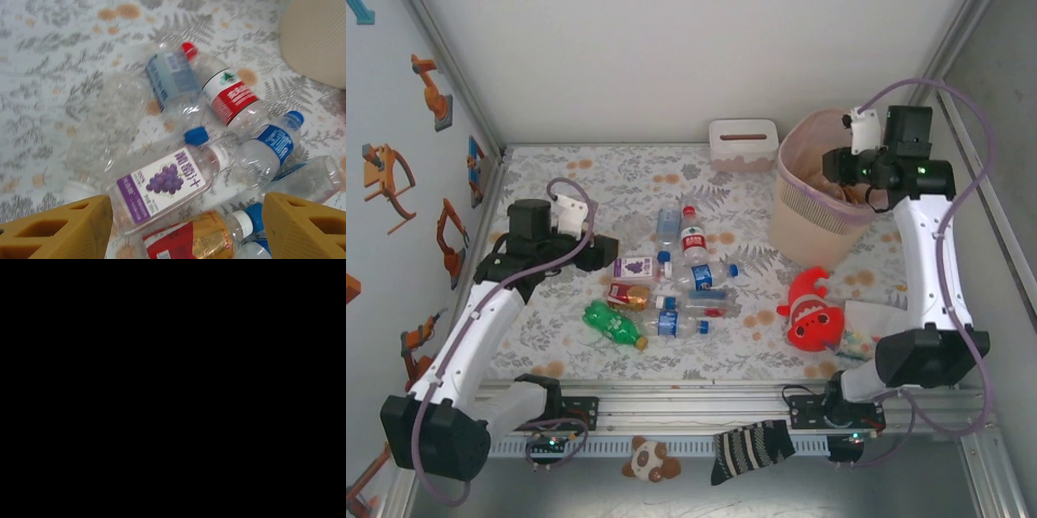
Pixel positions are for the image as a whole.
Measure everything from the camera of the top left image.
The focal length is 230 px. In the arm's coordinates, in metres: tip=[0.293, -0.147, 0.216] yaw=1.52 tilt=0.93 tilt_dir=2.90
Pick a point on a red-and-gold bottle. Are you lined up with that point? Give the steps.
Red-and-gold bottle: at (191, 238)
Going straight down, the gripper lands at: (148, 223)
Offset right in the picture ≈ 0.042 m
Offset up in the picture ≈ -0.014 m
Picture right, in the arm's axes = (cos(yaw), sin(yaw)) = (cos(1.52), sin(1.52)) = (0.051, 0.999)
Picture up, in the arm's axes = (-sin(yaw), cos(yaw)) = (-0.999, 0.051)
Move = offset right × picture right + offset up × picture up = 0.042 × (0.051, 0.999) + (-0.014) × (-0.999, 0.051) = (0.016, 0.041) m
Target = tip + move = (0.293, -0.147) + (0.016, 0.041) = (0.309, -0.106) m
Distance to move = √(0.016² + 0.041²) = 0.044 m
Lined up (within 0.02 m)? 0.044 ≥ 0.02, so no
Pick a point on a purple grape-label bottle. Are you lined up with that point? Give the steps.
Purple grape-label bottle: at (162, 184)
Going straight down, the gripper lands at: (148, 223)
Offset right in the picture ≈ 0.014 m
Offset up in the picture ≈ 0.043 m
Picture right, in the arm's axes = (cos(yaw), sin(yaw)) = (cos(1.52), sin(1.52)) = (0.051, 0.999)
Picture up, in the arm's axes = (-sin(yaw), cos(yaw)) = (-0.999, 0.051)
Move = offset right × picture right + offset up × picture up = 0.014 × (0.051, 0.999) + 0.043 × (-0.999, 0.051) = (-0.042, 0.016) m
Target = tip + move = (0.293, -0.147) + (-0.042, 0.016) = (0.251, -0.131) m
Distance to move = √((-0.042)² + 0.016²) = 0.045 m
Lined up (within 0.02 m)? 0.045 ≥ 0.02, so no
